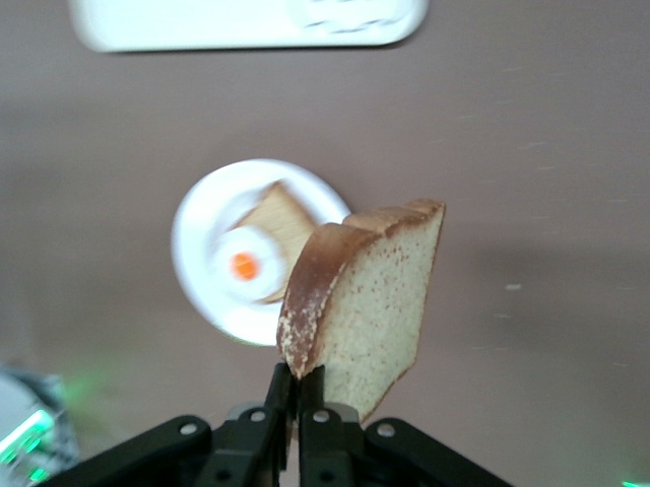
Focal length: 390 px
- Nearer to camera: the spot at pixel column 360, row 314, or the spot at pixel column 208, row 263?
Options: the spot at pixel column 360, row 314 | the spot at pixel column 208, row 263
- the spot at pixel column 360, row 314
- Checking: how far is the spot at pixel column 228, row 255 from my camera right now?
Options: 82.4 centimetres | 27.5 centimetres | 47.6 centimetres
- 47.6 centimetres
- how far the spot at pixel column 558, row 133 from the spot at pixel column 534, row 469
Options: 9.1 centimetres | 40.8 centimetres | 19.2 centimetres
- 40.8 centimetres
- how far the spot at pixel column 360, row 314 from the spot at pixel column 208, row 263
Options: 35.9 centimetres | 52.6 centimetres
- 35.9 centimetres
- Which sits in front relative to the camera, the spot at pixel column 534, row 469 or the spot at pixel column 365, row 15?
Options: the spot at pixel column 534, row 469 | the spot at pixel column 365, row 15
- the spot at pixel column 365, row 15
